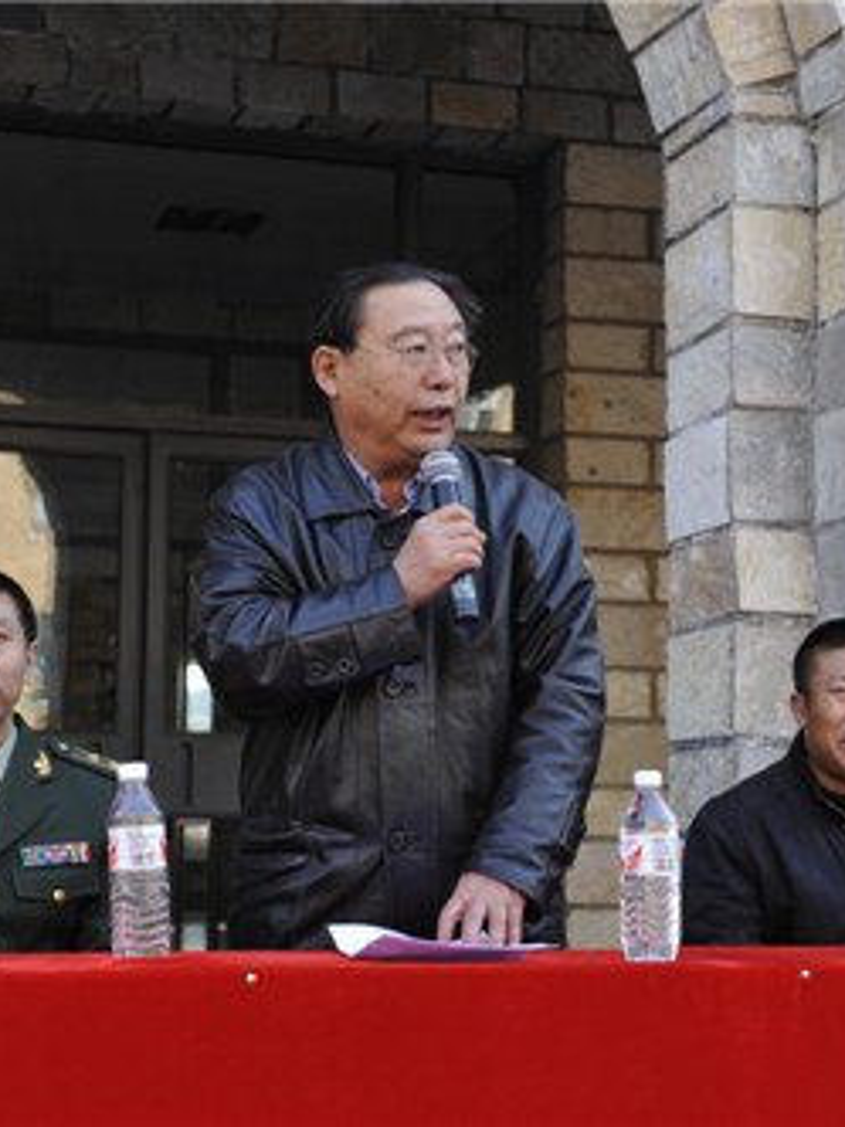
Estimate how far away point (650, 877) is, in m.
2.873
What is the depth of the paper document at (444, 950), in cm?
298.7
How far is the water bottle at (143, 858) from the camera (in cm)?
284.0
